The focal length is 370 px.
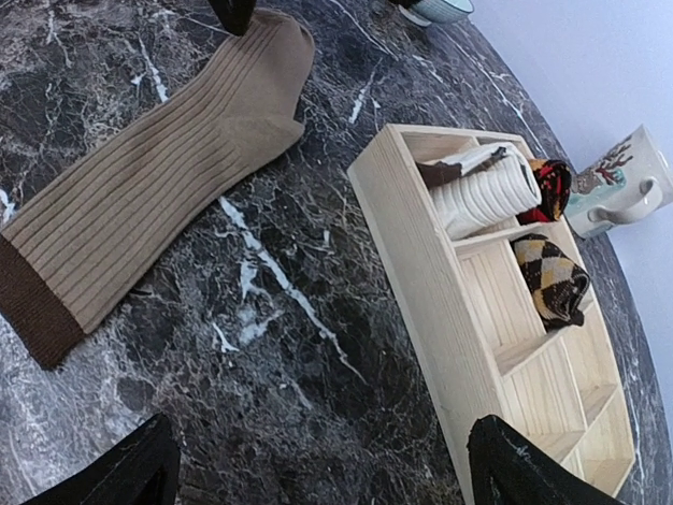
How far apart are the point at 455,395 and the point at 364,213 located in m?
0.126

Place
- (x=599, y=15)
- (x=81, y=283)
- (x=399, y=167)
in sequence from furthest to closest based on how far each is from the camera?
(x=599, y=15) > (x=399, y=167) > (x=81, y=283)

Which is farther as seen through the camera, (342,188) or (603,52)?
(603,52)

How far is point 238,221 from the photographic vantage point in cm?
19.8

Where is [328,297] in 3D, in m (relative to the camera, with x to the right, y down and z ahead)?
(-0.004, 0.025, 0.205)

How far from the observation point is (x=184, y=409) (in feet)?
0.491

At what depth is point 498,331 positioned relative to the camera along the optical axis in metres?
0.248

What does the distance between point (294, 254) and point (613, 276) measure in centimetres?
44.6

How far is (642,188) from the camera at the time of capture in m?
0.287

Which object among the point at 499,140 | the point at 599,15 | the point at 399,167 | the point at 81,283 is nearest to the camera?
the point at 81,283

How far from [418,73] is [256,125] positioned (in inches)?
8.34

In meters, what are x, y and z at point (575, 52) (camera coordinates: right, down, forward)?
(0.364, -0.302, 0.420)

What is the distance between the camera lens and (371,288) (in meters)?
0.220

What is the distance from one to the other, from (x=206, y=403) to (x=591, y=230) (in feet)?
1.409

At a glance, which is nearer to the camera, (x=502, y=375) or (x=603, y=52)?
(x=502, y=375)

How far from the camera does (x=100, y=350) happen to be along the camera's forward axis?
141 millimetres

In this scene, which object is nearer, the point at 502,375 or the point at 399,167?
the point at 502,375

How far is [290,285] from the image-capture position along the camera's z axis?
0.198 meters

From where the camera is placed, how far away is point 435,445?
0.652 feet

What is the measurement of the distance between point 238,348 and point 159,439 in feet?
0.311

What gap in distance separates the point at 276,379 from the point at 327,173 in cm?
13.4

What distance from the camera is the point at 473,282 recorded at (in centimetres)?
25.8

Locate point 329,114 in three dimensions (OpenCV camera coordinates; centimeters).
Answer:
(-0.5, -10.3, 26.2)
